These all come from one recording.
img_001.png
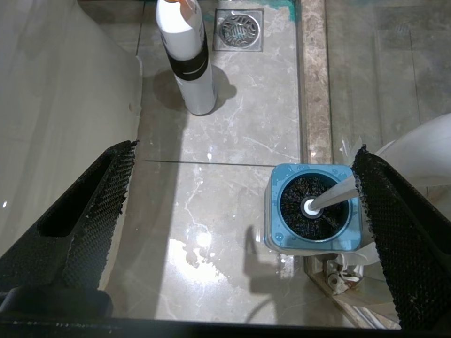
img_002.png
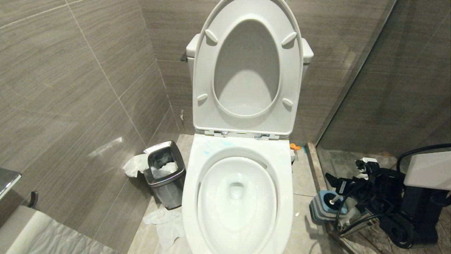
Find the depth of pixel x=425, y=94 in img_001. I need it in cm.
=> 53.8 cm
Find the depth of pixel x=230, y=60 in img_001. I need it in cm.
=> 61.2 cm
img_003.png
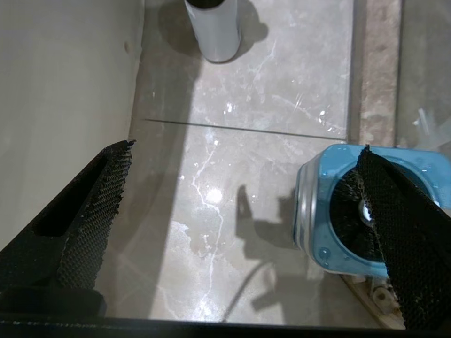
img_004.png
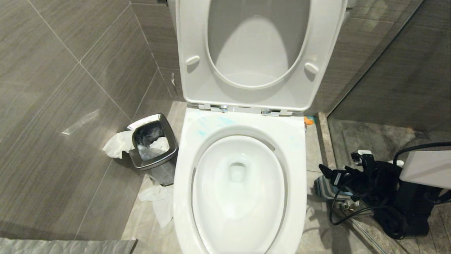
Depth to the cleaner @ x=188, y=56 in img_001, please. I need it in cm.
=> 40.0 cm
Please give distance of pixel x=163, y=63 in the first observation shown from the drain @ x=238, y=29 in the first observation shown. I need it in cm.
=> 17.3 cm
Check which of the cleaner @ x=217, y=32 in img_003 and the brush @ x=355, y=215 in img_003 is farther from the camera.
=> the cleaner
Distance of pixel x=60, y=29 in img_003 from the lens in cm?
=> 26.8 cm
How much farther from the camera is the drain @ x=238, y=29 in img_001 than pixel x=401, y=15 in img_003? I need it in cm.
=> 24.5 cm
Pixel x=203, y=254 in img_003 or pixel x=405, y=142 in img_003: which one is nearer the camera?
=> pixel x=405, y=142 in img_003
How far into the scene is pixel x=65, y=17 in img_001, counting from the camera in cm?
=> 31.7 cm
